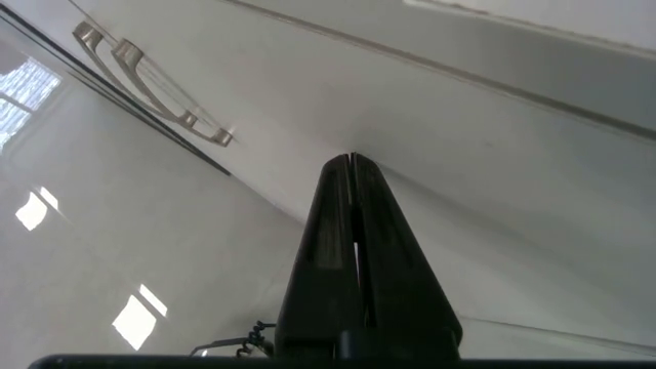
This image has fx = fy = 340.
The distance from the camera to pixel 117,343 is 847 mm.
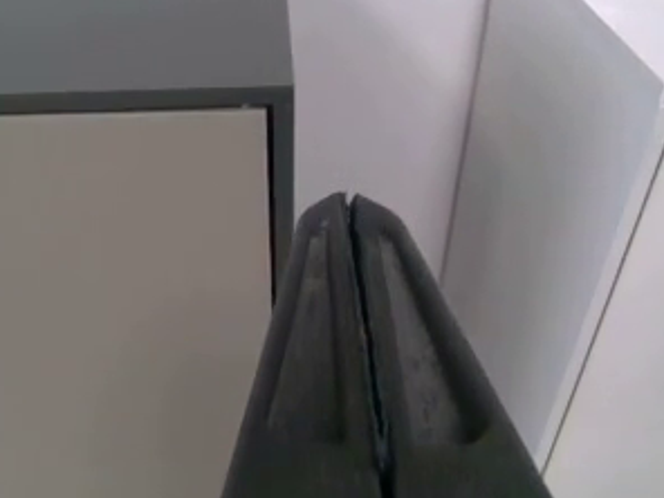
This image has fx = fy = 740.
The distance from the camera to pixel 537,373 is 493 mm.
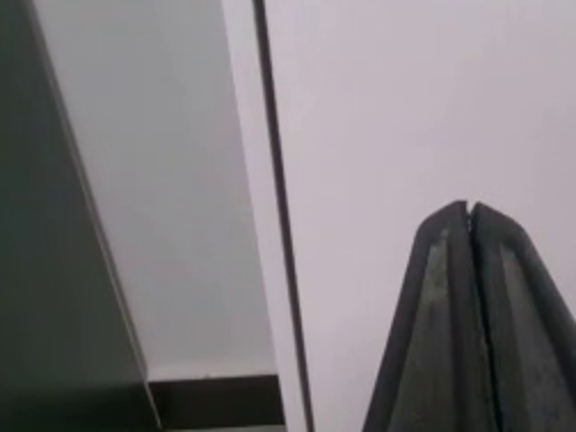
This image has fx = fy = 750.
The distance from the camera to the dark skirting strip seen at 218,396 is 709 mm.
